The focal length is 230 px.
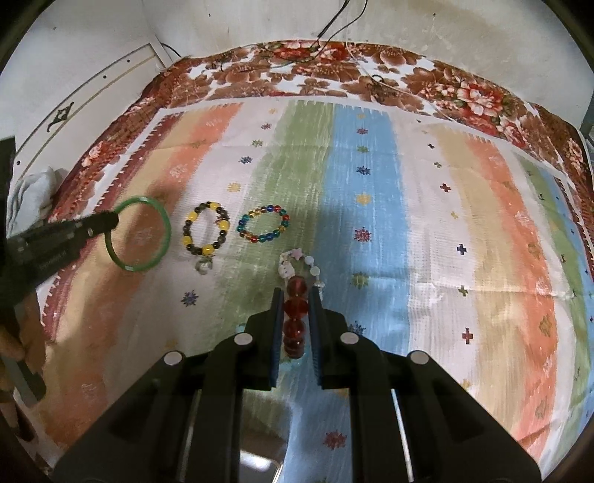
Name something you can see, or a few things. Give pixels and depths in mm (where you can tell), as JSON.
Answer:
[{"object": "red bead bracelet", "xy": [294, 308]}, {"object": "striped cloth", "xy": [371, 156], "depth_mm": 351}, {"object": "bangle", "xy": [165, 237]}]

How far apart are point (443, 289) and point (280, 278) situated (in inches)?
7.76

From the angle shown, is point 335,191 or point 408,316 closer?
point 408,316

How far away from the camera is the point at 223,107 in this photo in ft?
1.594

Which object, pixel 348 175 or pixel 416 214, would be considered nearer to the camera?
pixel 416 214

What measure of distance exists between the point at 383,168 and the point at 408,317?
0.763 ft

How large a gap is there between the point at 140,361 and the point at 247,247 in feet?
0.674

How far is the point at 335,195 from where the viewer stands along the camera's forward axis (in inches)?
12.23

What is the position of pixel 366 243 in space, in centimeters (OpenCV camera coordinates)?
(8.4, 0.4, 26.9)

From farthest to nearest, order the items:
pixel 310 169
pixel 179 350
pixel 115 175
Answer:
1. pixel 115 175
2. pixel 310 169
3. pixel 179 350

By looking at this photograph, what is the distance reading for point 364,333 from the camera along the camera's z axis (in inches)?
8.51

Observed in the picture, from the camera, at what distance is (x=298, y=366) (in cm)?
20.3

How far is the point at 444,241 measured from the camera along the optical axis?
26.0 centimetres

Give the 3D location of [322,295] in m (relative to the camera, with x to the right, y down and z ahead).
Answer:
(0.028, 0.060, 0.242)

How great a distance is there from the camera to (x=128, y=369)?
0.190 m

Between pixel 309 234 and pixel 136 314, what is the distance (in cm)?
25.5

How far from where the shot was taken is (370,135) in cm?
38.3

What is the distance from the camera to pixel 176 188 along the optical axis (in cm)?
34.7
